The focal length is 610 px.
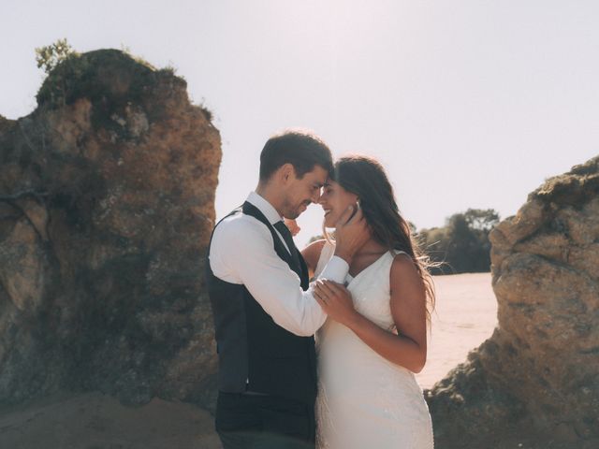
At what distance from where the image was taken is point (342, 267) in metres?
3.27

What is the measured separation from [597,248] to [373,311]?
3.82 meters

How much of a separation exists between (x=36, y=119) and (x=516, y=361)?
7292 millimetres

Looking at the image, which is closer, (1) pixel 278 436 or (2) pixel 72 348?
(1) pixel 278 436

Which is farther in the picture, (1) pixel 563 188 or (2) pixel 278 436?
(1) pixel 563 188

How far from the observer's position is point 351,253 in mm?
3365

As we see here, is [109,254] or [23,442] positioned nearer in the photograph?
[23,442]

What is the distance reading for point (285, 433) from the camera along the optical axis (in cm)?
307

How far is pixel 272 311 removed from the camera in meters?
3.00

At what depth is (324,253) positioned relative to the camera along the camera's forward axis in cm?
402

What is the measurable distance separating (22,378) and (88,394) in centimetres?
125

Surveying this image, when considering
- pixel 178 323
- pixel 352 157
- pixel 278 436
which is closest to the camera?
pixel 278 436

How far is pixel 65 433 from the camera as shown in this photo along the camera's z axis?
274 inches

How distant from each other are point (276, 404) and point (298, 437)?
0.21 meters

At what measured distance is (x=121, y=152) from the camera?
333 inches

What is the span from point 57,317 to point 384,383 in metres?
6.18

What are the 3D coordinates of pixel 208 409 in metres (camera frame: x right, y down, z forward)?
(-1.12, 2.27, 7.42)

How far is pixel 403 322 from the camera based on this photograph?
10.7ft

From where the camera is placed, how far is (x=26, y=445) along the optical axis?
686cm

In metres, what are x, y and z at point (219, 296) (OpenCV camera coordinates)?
(-0.42, 0.38, 3.20)

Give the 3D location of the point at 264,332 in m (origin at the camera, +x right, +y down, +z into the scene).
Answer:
(-0.18, 0.55, 3.09)

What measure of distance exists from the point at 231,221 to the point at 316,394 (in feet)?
3.51

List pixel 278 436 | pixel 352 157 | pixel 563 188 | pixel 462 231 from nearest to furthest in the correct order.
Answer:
pixel 278 436 → pixel 352 157 → pixel 563 188 → pixel 462 231
